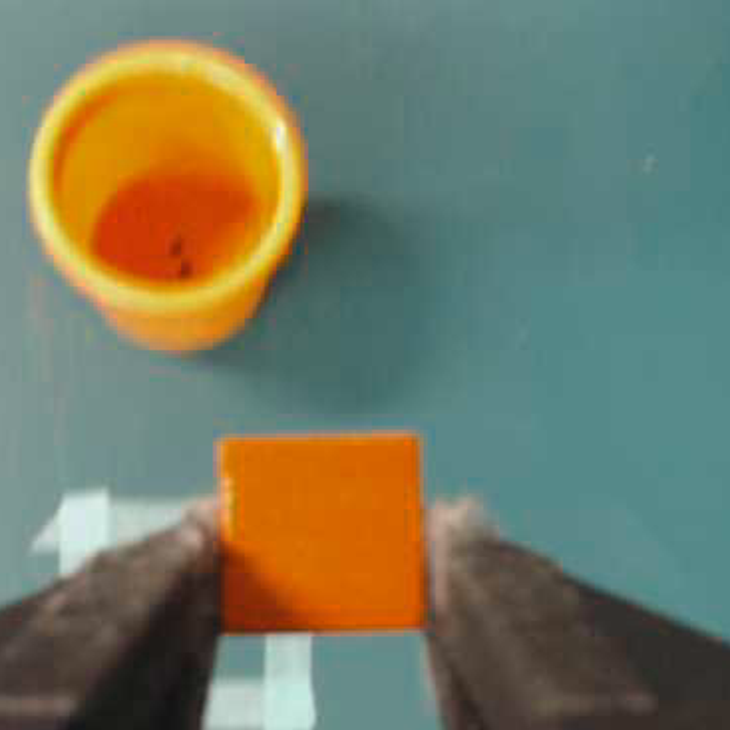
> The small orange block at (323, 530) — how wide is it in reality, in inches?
1.0 in
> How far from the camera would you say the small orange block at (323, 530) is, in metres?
0.154 m
